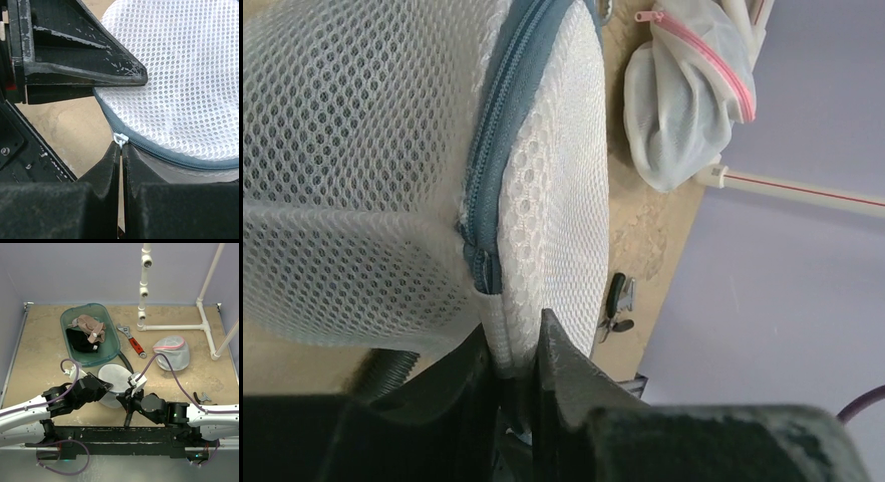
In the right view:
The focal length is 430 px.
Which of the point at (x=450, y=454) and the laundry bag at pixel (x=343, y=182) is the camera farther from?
the laundry bag at pixel (x=343, y=182)

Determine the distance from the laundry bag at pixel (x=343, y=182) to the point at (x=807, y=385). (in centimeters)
About 71 centimeters, straight-line.

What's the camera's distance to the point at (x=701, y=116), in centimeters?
The point at (x=701, y=116) sits about 38 centimeters away.

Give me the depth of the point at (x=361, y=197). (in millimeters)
The depth is 115 millimeters.

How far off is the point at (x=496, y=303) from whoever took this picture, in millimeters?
105 millimeters.

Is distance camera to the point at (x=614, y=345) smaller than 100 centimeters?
Yes

